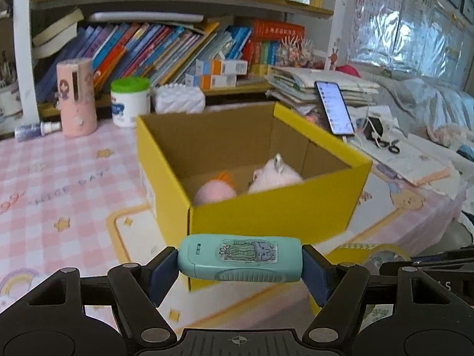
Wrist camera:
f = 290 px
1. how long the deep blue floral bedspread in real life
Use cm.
deep blue floral bedspread not visible
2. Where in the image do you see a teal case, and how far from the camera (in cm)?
(240, 258), 13.1 cm
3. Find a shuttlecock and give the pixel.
not found
